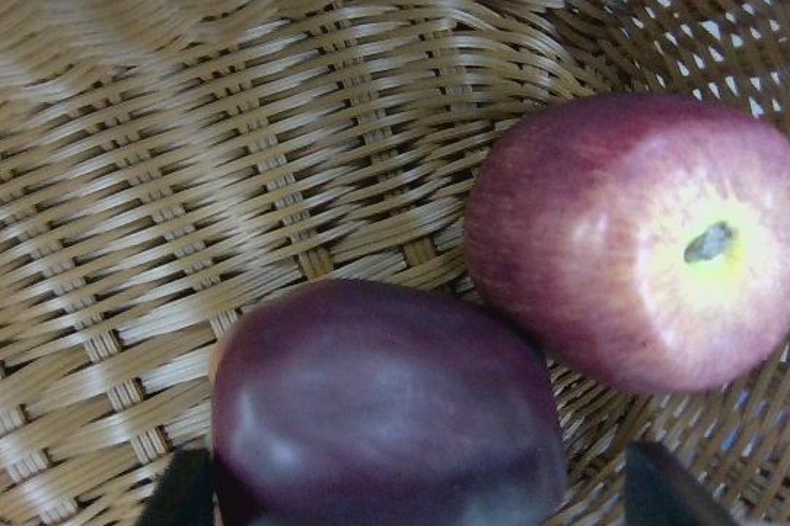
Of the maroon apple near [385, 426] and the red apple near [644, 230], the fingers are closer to the maroon apple.
